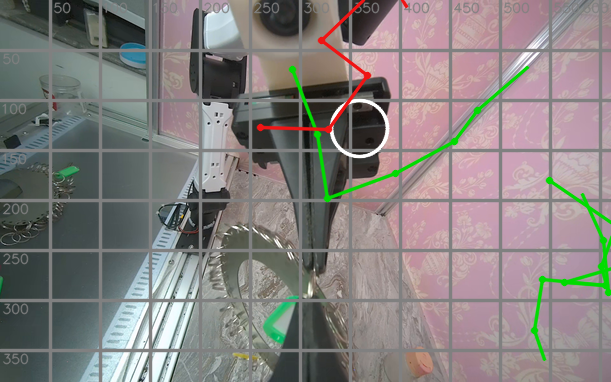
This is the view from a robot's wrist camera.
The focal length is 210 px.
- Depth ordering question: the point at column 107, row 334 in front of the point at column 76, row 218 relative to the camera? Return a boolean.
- True
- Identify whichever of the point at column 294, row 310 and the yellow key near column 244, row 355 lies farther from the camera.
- The yellow key near column 244, row 355.
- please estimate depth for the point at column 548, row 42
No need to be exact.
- 25 in.
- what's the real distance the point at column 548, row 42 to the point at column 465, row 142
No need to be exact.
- 13 in.
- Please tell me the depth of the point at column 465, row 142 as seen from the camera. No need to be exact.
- 31 in.
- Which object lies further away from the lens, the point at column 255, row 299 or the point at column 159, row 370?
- The point at column 255, row 299.
